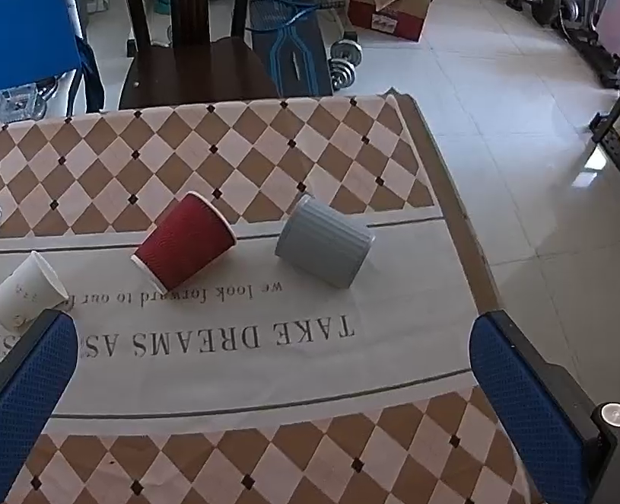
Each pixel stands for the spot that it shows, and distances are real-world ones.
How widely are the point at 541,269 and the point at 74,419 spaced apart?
154.1 centimetres

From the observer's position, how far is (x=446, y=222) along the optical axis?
0.685 m

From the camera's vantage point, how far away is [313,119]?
2.485 ft

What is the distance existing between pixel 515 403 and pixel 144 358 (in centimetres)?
50.9

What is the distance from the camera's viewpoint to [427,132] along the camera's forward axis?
776 millimetres

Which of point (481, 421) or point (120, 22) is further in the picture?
point (120, 22)

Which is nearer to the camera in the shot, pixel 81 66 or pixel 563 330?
pixel 81 66

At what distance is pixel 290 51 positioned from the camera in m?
1.755

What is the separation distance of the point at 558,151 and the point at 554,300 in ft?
2.546

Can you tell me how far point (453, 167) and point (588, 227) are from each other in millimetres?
640

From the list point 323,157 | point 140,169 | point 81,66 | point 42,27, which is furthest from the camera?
point 81,66

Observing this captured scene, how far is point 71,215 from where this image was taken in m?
0.609

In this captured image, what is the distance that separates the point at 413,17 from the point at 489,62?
1.545 feet

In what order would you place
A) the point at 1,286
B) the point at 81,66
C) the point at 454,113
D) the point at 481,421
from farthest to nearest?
1. the point at 454,113
2. the point at 81,66
3. the point at 481,421
4. the point at 1,286

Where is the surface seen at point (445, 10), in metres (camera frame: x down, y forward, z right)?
(-1.363, 2.384, 0.816)

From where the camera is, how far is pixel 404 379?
0.560 metres

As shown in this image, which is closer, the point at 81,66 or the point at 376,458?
the point at 376,458

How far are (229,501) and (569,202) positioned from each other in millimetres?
1779

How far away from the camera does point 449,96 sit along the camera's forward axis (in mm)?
1958

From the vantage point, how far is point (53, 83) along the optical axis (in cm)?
113.4

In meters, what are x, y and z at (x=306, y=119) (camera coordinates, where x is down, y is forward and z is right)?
(-0.219, 0.756, -0.005)

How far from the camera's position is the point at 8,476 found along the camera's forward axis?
0.072 meters

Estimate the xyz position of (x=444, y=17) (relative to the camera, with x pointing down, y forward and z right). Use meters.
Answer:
(-1.280, 2.328, 0.786)
